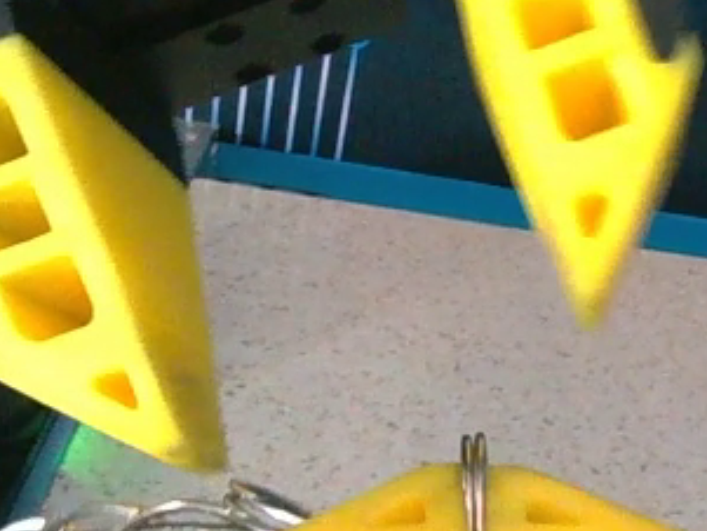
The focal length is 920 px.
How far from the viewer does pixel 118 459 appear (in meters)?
0.404

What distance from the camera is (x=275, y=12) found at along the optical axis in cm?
16.3

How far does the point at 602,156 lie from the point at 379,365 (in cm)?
36.9

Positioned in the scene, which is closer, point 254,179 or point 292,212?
point 292,212

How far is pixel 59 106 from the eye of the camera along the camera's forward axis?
0.423 ft

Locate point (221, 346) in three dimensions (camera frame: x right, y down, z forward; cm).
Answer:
(-6.4, 3.9, 47.5)

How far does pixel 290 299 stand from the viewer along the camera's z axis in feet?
1.694

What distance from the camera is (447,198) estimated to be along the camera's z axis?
66.2 centimetres

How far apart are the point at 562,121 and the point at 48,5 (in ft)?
0.259

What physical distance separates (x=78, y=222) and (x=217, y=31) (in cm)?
5.5

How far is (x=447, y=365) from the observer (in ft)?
1.592

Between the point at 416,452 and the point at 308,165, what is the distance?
0.295 meters

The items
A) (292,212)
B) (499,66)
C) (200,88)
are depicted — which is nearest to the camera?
(499,66)

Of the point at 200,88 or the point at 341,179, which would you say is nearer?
the point at 200,88

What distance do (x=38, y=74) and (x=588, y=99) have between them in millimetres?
74

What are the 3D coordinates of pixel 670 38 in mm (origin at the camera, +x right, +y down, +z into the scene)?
(41, -29, 114)

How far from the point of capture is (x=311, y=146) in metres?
0.679

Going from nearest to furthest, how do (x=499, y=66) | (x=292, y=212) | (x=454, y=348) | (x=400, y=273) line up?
(x=499, y=66) → (x=454, y=348) → (x=400, y=273) → (x=292, y=212)

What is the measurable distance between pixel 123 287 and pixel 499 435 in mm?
347

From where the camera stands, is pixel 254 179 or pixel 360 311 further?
pixel 254 179

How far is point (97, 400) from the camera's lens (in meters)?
0.124

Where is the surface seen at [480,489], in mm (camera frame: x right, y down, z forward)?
(12, 20, 85)

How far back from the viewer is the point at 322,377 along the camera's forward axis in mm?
466
